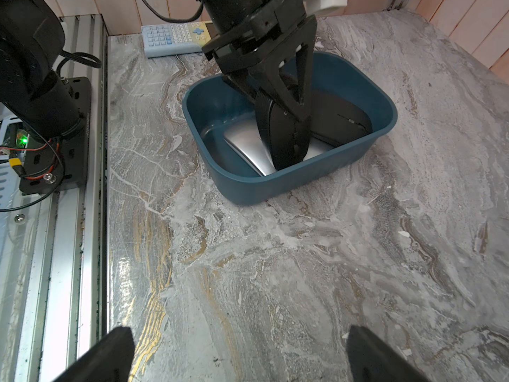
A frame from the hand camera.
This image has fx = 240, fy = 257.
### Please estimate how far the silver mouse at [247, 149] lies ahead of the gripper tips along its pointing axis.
Roughly 9.2 inches.

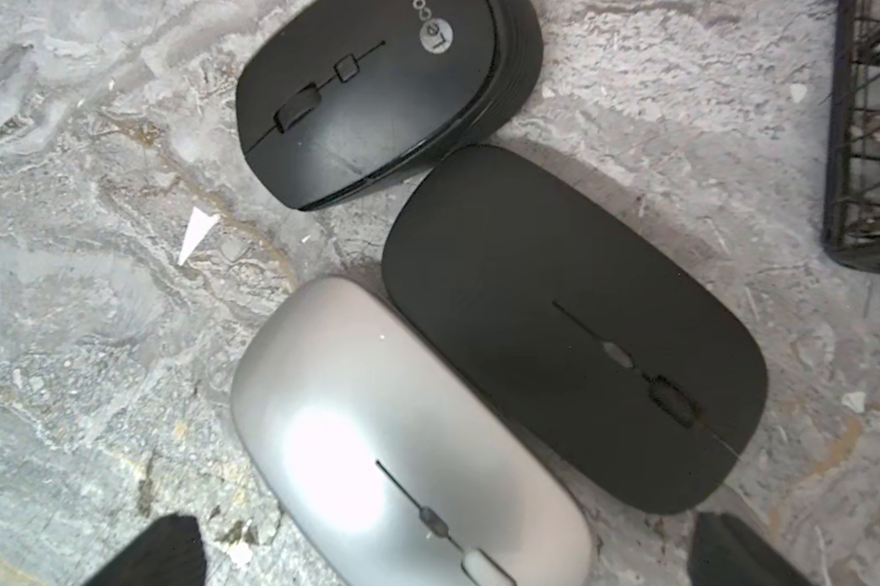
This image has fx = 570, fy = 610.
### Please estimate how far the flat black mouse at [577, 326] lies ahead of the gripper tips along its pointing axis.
Roughly 2.4 inches.

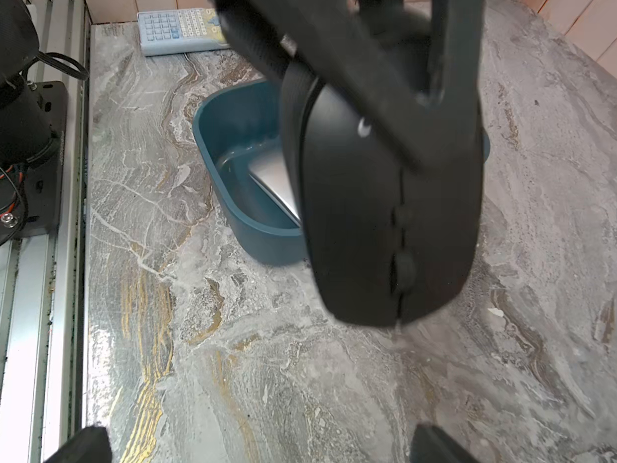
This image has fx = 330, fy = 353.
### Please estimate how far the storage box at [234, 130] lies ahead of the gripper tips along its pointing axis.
Roughly 11.3 inches.

